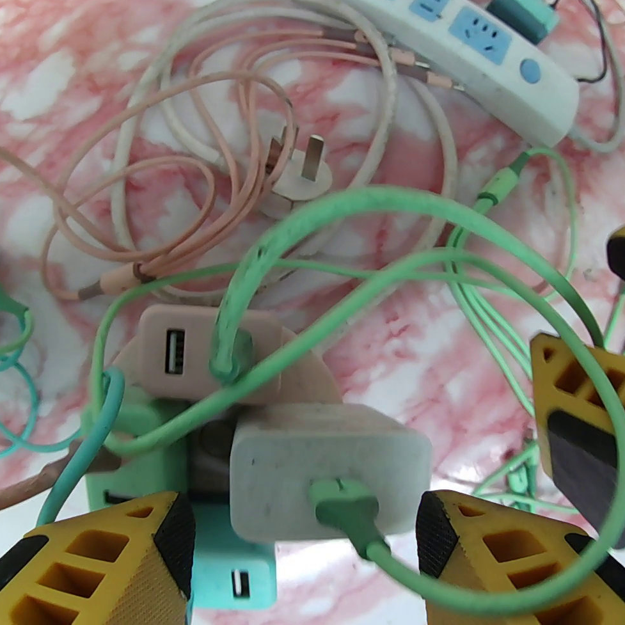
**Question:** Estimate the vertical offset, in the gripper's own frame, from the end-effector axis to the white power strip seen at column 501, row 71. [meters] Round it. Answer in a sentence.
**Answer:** The TCP, moving up or down in the gripper's frame to center on the white power strip seen at column 501, row 71, needs to go 0.11 m up.

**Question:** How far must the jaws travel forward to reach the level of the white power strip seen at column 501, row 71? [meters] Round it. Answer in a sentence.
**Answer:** Along where the gripper points, the separation between its tips and the white power strip seen at column 501, row 71 is 0.15 m.

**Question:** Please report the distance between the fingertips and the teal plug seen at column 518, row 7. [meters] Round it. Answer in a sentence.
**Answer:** Right now, the teal plug seen at column 518, row 7 is 0.29 m from the gripper tips.

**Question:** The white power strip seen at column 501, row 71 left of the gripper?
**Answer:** No

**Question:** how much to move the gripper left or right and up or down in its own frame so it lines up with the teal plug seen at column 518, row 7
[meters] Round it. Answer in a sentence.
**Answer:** To center the teal plug seen at column 518, row 7 on the tool axis, the gripper moves 0.15 m right and 0.16 m up.

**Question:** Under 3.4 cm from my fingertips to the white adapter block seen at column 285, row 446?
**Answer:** Yes

